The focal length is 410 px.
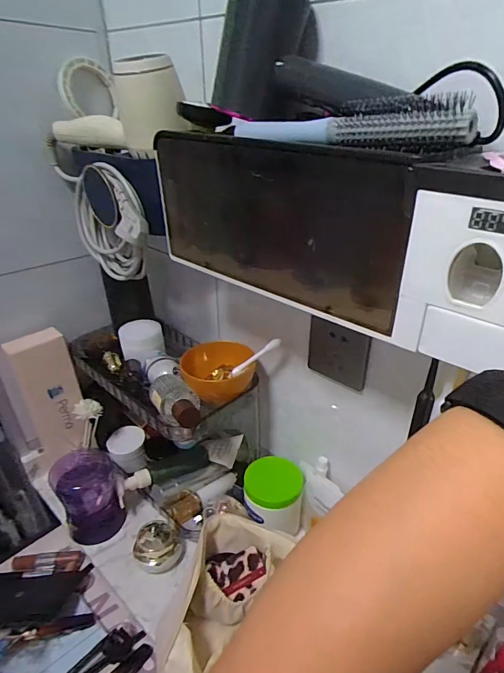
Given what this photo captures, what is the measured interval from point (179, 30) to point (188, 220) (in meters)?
0.222

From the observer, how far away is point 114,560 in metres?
0.638

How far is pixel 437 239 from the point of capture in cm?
28.3

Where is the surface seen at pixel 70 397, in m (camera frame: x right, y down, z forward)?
(-0.296, 0.102, 0.685)

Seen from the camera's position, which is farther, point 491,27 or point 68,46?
point 68,46

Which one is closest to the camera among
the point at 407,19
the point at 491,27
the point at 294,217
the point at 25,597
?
the point at 491,27

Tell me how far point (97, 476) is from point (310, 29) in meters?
0.623

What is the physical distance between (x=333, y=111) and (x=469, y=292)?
8.20 inches

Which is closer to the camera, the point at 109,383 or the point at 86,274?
the point at 109,383

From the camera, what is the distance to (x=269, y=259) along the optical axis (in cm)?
48.8

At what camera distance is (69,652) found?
0.534 metres

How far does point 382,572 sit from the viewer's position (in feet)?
0.431

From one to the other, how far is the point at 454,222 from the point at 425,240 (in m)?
0.024

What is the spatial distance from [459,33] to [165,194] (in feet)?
1.055

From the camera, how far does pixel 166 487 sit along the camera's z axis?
0.653 meters

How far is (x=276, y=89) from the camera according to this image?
410 millimetres

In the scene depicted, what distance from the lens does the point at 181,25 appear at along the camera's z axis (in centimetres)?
52.6

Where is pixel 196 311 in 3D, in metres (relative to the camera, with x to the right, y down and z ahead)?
(-0.100, -0.044, 0.772)

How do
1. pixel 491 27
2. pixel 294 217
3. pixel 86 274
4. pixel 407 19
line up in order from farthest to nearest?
pixel 86 274 > pixel 294 217 > pixel 407 19 > pixel 491 27

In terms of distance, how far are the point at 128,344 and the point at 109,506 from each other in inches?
10.20

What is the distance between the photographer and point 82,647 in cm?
53.7

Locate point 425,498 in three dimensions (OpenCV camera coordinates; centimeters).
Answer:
(6.1, 5.7, 13.9)
